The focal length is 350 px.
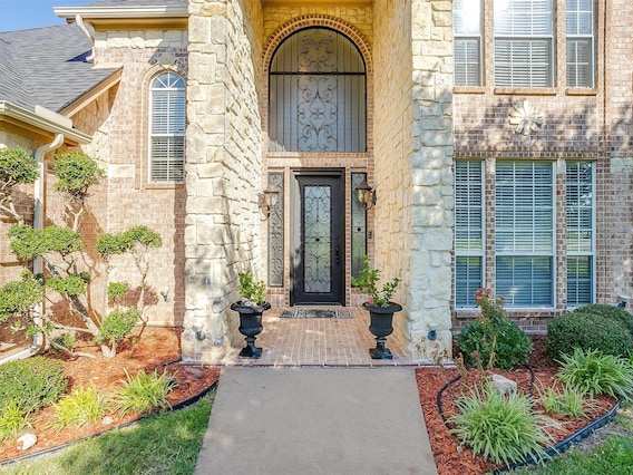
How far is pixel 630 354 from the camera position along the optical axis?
4.11 metres

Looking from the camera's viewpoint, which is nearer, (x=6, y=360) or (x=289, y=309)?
(x=6, y=360)

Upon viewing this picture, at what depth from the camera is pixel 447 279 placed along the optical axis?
4.15m

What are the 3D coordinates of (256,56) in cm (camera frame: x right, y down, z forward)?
(-107, -327, 630)

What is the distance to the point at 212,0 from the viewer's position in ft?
13.4

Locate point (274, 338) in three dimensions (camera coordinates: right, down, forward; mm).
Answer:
(-593, 1433, 4957)

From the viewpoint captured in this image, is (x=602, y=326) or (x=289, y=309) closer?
(x=602, y=326)

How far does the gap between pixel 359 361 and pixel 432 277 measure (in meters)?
1.33

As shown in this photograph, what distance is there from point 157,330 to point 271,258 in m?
2.38

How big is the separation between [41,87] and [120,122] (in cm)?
113

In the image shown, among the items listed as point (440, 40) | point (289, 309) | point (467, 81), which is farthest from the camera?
point (289, 309)

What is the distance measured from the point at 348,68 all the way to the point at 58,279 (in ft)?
19.9

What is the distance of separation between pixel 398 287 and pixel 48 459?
4001 mm

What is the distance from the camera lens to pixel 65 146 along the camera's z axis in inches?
210

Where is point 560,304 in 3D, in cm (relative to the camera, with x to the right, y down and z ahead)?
(382, 106, 545)

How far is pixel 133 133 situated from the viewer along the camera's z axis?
6.07 meters

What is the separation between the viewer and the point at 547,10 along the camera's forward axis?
545 cm

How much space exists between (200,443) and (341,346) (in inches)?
86.4

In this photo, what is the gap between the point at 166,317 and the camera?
611 cm

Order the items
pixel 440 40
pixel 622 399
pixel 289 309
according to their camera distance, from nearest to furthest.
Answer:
pixel 622 399 < pixel 440 40 < pixel 289 309

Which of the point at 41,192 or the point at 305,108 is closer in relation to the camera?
the point at 41,192

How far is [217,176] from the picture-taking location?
4.11 meters

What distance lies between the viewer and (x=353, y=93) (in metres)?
7.02
